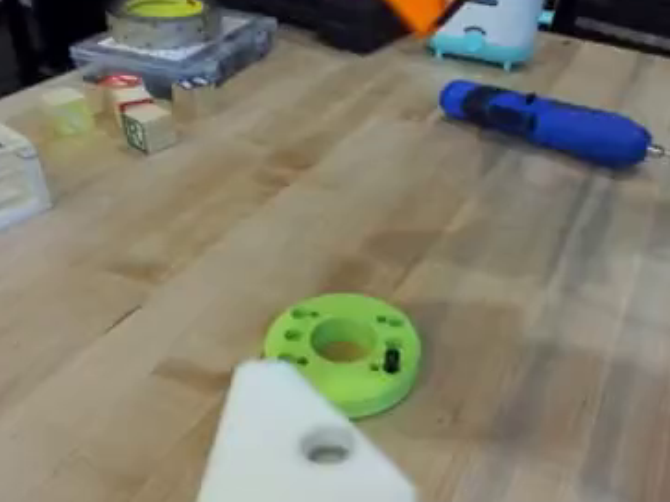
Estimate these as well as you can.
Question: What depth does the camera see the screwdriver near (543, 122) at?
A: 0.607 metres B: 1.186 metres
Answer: A

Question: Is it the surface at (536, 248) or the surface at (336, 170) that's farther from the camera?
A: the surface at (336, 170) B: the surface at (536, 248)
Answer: A

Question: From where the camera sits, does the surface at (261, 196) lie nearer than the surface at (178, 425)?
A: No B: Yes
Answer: A

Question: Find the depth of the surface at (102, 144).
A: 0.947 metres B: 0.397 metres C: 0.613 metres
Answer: C

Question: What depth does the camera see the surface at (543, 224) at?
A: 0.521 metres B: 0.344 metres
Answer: A

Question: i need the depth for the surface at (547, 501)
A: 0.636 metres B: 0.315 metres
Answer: B

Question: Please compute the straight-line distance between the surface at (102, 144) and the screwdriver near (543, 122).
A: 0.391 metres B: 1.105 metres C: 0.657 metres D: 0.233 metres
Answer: A

